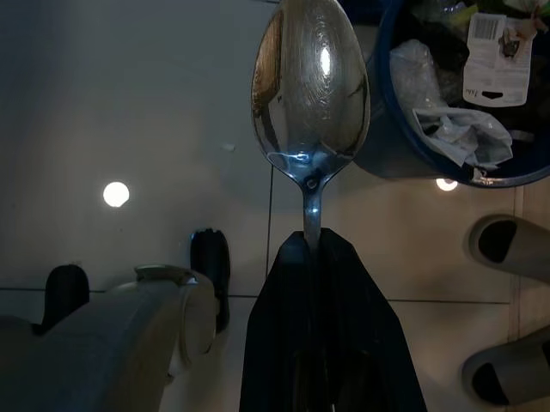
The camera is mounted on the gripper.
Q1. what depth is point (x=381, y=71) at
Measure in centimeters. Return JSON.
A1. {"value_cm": 36.8}

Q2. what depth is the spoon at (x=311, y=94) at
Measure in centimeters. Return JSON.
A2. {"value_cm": 11.5}

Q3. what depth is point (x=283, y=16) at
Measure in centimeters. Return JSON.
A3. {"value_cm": 11.6}

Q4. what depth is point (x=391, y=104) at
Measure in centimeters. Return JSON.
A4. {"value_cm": 36.7}

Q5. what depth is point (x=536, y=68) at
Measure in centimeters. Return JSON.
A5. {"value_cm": 40.2}

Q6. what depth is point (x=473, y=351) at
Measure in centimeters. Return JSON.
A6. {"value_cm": 66.0}

